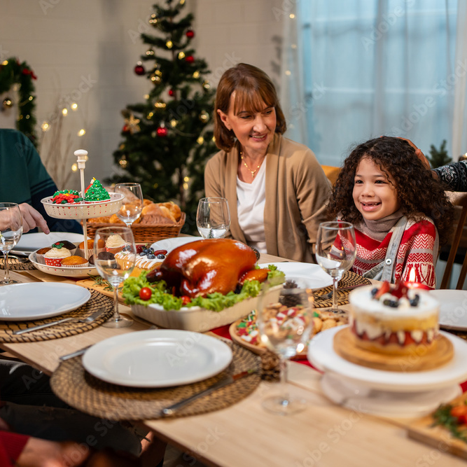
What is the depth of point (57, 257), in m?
1.794
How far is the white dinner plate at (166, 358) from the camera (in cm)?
116.1
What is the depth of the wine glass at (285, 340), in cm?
102.0
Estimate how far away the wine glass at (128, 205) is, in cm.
196.1
